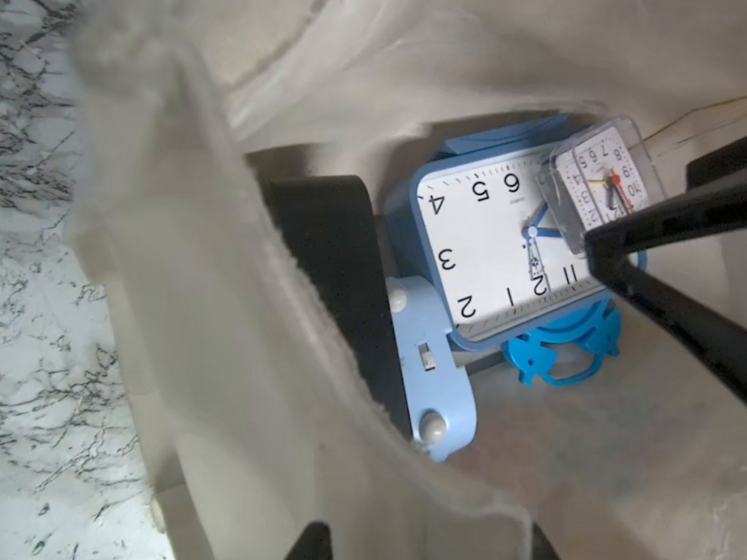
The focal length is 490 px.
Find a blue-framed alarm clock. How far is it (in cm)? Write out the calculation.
Location: (473, 231)
Opposite edges: (468, 136), (518, 336)
Span in the image = sqrt((518 - 468)^2 + (336 - 136)^2) = 206 px
Physical span ≈ 10.7 cm
Distance = focal length * physical span / span in the image = 490 * 10.7 / 206 = 25.5 cm
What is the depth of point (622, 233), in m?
0.14
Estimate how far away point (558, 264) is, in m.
0.28
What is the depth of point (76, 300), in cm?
24.6
